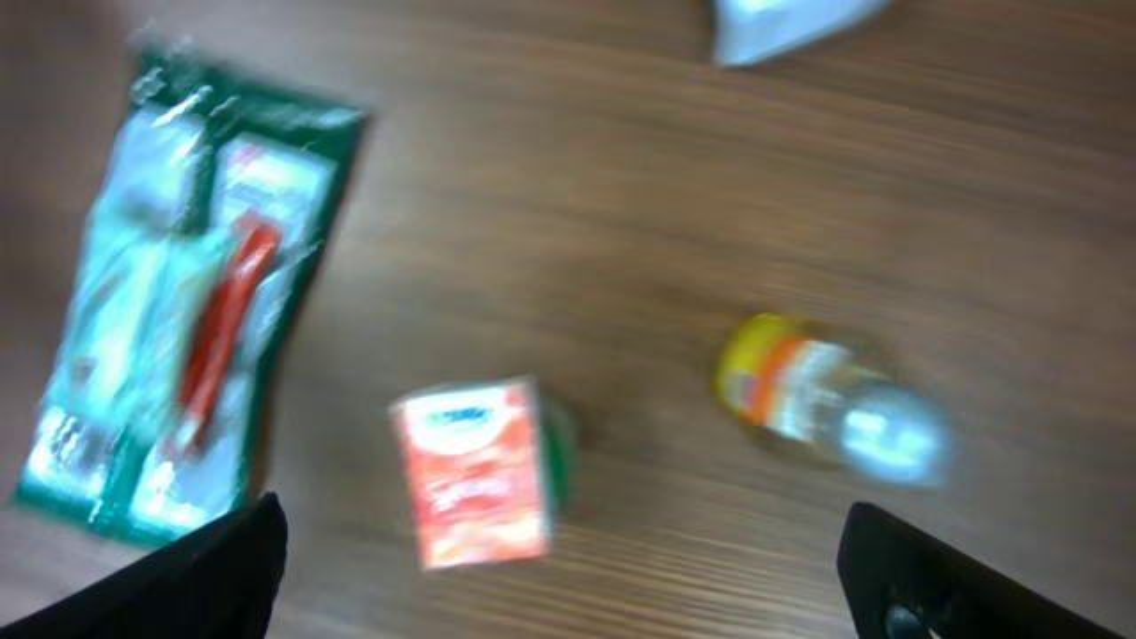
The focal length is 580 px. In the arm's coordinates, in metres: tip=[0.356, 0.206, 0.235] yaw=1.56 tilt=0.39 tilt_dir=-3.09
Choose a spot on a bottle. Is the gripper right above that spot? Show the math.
Bottle: pixel (822, 402)
Spot straight below the gripper: (574, 362)
Error right in the image ≈ 0.086 m
Error up in the image ≈ 0.004 m
Image right, in the arm's axes = (cos(yaw), sin(yaw)) = (cos(1.56), sin(1.56)) = (0.011, 1.000)
Image up, in the arm's axes = (-sin(yaw), cos(yaw)) = (-1.000, 0.011)
Move = error right × image right + error up × image up = 0.086 × (0.011, 1.000) + 0.004 × (-1.000, 0.011) = (-0.003, 0.086) m
Goal = tip + move = (0.356, 0.206) + (-0.003, 0.086) = (0.353, 0.292) m
Distance to move = √((-0.003)² + 0.086²) = 0.086 m
Lined up (within 0.02 m)? 0.086 ≥ 0.02, so no
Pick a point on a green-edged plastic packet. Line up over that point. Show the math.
Green-edged plastic packet: pixel (235, 144)
Spot straight below the gripper: (574, 362)
Error right in the image ≈ -0.198 m
Error up in the image ≈ 0.126 m
Image right, in the arm's axes = (cos(yaw), sin(yaw)) = (cos(1.56), sin(1.56)) = (0.011, 1.000)
Image up, in the arm's axes = (-sin(yaw), cos(yaw)) = (-1.000, 0.011)
Move = error right × image right + error up × image up = -0.198 × (0.011, 1.000) + 0.126 × (-1.000, 0.011) = (-0.128, -0.197) m
Goal = tip + move = (0.356, 0.206) + (-0.128, -0.197) = (0.228, 0.009) m
Distance to move = √((-0.128)² + (-0.197)²) = 0.235 m
Already lined up (within 0.02 m)? 0.235 ≥ 0.02, so no
